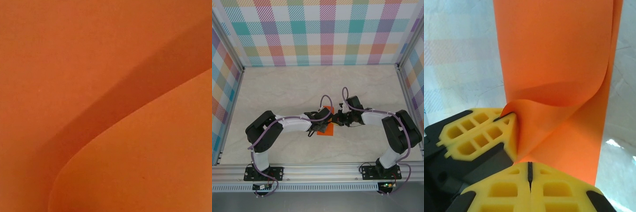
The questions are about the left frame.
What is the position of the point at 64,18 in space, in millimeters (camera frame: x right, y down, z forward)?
(-11, -23, 96)

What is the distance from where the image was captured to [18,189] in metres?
0.094

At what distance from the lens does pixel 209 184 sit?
0.316 feet

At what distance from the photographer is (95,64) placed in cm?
9.6

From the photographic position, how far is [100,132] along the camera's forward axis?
95 millimetres

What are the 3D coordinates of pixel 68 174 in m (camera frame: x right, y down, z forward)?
(-0.010, 0.018, 0.095)

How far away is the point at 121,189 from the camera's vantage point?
0.095 m

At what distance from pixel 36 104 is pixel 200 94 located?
1.62 inches

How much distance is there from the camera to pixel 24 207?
9.4 centimetres

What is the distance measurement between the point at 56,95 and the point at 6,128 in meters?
0.015

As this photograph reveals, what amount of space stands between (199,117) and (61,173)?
0.122 feet

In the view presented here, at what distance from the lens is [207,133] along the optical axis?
0.317 ft

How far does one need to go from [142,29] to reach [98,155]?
34mm

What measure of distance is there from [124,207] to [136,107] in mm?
25

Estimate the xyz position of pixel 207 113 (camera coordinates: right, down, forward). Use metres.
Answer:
(0.025, 0.002, 0.097)

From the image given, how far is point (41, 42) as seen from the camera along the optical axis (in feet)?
0.312

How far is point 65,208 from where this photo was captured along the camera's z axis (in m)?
0.094
